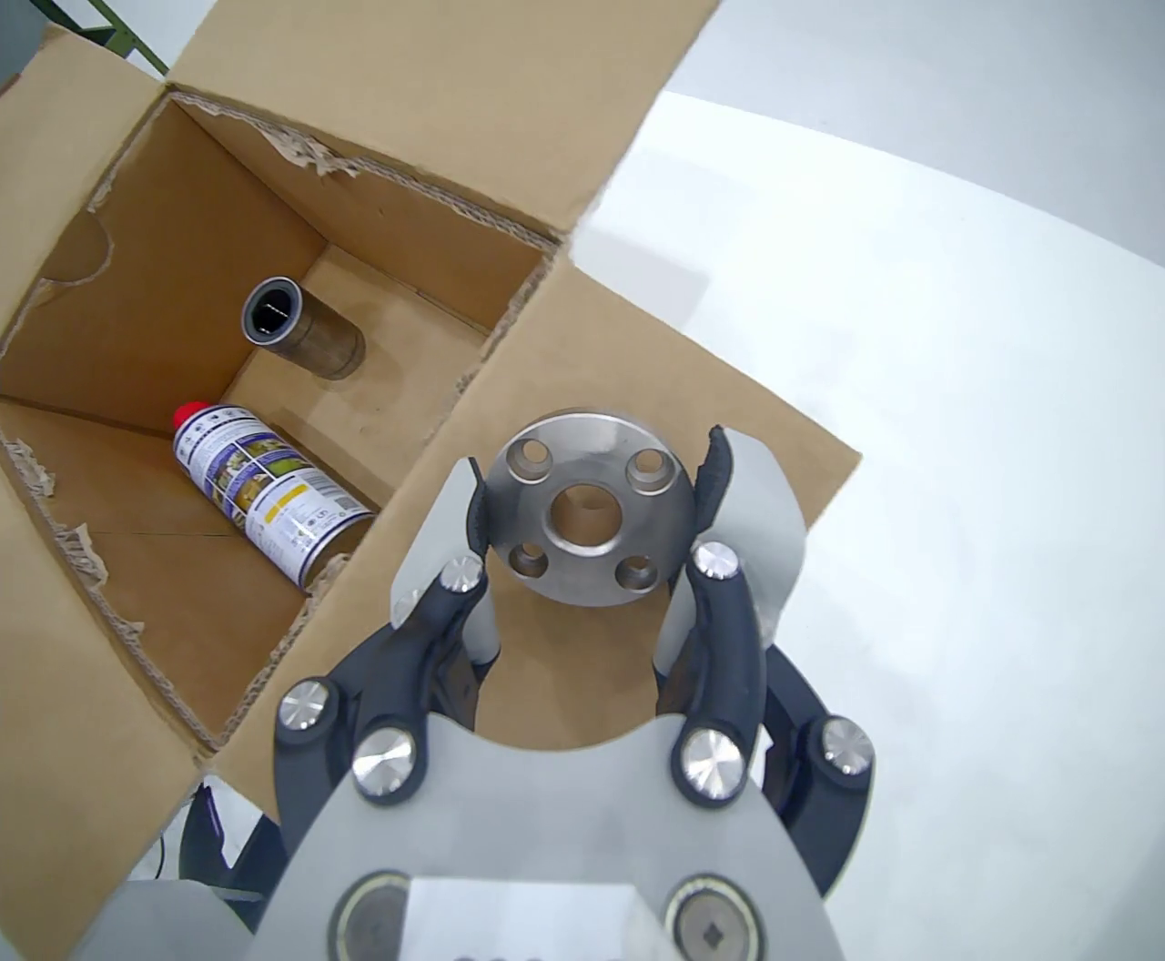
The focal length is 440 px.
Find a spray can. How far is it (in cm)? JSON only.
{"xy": [288, 509], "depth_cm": 27.5}
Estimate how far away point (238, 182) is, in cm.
30.6
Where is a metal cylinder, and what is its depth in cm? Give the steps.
Pixel: (277, 305)
Endpoints: (289, 359), (319, 301)
Span in the image = sqrt((319 - 289)**2 + (359 - 301)**2) = 65 px
Physical span ~ 4.7 cm
Depth = focal length * physical span / span in the image = 440 * 4.7 / 65 = 31.8 cm
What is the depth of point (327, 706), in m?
0.07
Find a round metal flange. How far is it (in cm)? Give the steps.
Pixel: (588, 551)
Endpoints: (591, 410), (591, 605)
Span in the image = 605 - 410 = 195 px
Physical span ~ 5.0 cm
Depth = focal length * physical span / span in the image = 440 * 5.0 / 195 = 11.3 cm
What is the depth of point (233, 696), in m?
0.18
